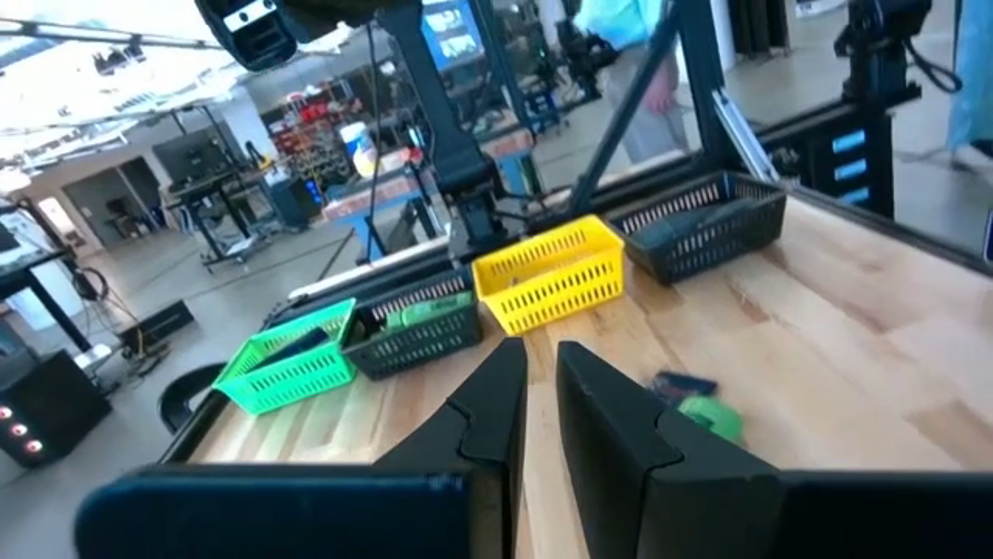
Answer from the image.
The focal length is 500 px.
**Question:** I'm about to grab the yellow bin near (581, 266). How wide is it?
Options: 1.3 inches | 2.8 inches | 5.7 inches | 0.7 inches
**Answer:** 5.7 inches

